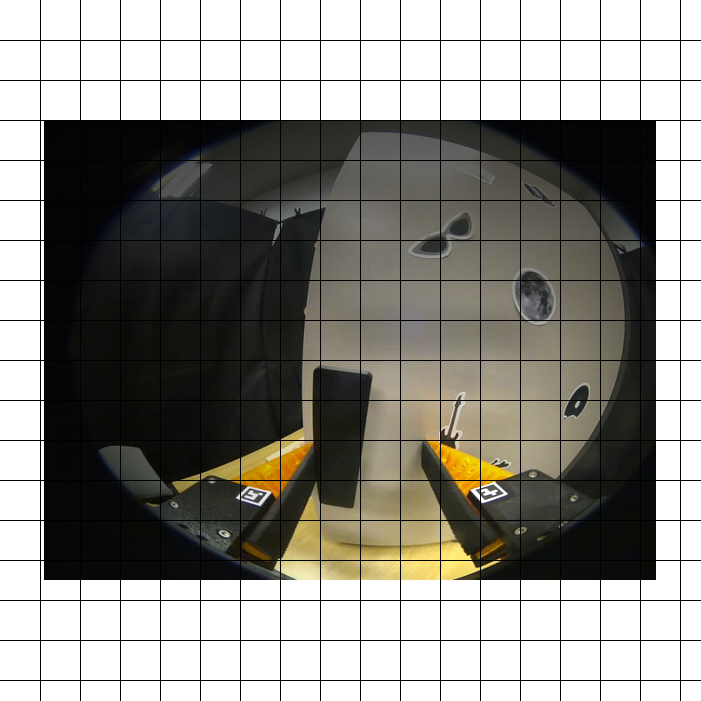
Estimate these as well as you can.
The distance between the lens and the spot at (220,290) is 76.2 cm.
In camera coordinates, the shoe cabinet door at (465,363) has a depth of 12.7 cm.
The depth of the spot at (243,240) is 80.3 cm.
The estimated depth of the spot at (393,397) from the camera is 13.9 cm.
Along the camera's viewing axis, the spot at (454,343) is 12.8 cm out.
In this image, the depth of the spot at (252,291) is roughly 91.5 cm.
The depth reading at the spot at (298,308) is 99.5 cm.
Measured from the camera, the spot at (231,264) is 77.9 cm away.
